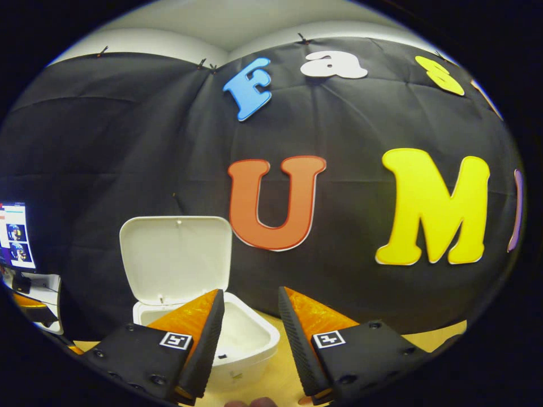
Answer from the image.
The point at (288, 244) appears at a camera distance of 0.51 m.
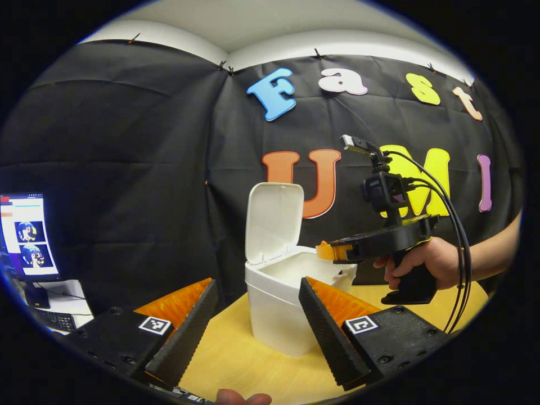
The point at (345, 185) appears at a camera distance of 0.64 m.
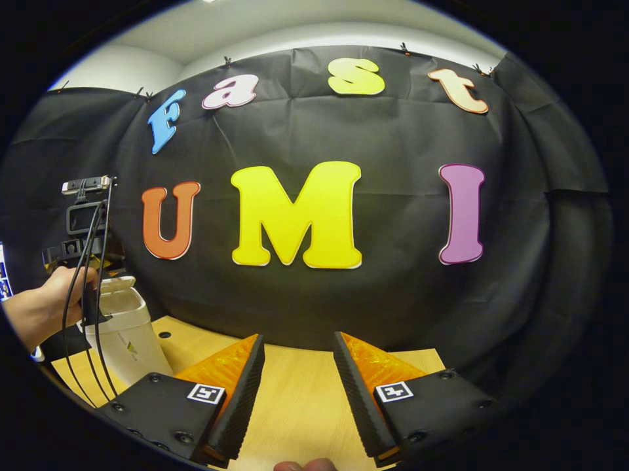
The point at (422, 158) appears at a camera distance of 0.50 m.
